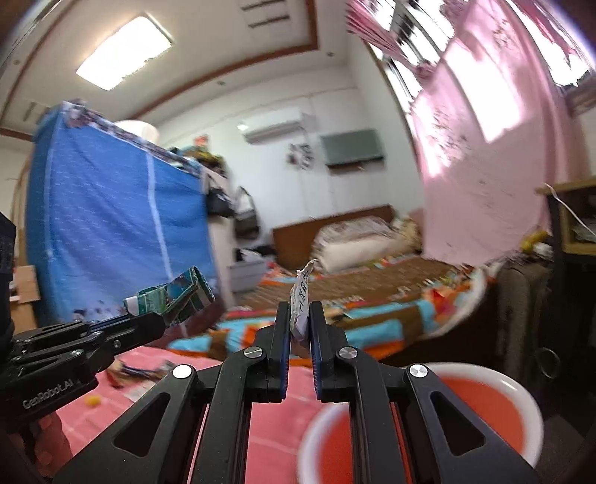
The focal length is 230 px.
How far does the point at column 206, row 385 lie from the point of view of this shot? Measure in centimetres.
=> 6.3 centimetres
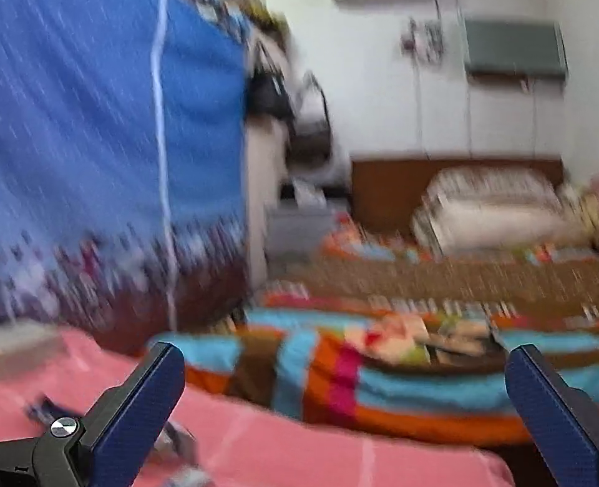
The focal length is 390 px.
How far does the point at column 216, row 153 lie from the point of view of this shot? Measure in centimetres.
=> 161.9 centimetres
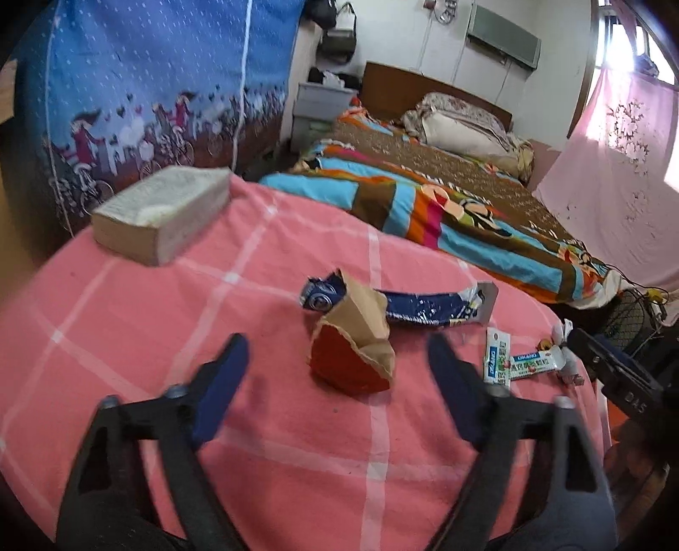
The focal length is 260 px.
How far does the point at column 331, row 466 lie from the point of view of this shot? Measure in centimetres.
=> 9.4 centimetres
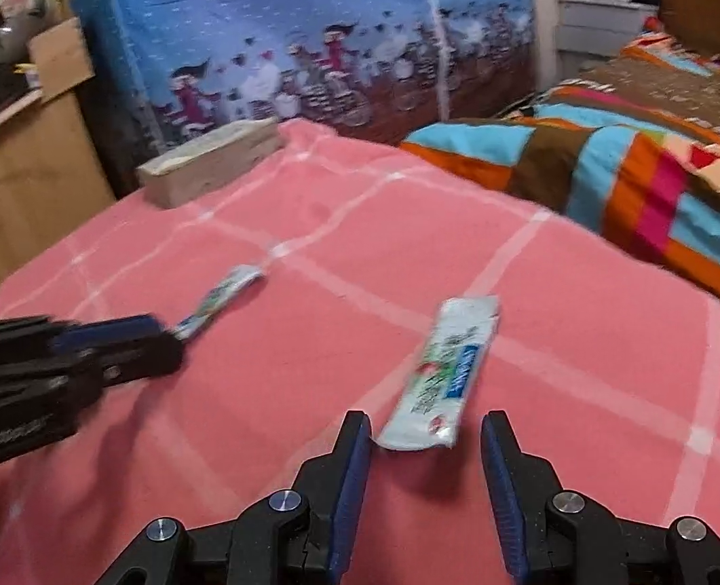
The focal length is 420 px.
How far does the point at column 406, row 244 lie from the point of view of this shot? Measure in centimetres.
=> 21.0 centimetres
